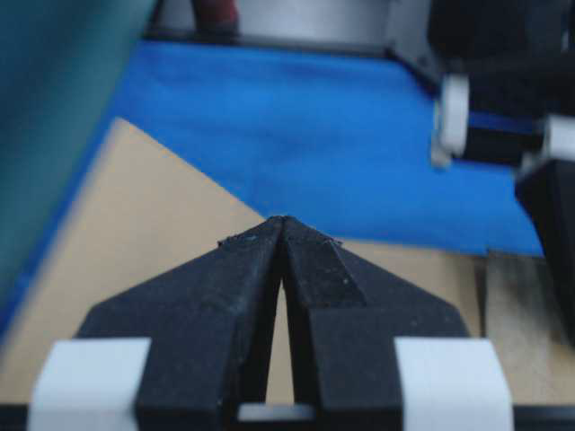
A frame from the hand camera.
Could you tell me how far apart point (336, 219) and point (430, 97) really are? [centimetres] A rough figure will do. 16 cm
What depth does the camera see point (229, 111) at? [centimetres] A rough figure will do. 54 cm
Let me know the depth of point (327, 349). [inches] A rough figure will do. 3 in
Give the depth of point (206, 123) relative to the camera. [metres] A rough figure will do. 0.53 m
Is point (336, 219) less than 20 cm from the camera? no
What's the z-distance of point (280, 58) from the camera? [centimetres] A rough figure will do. 56 cm
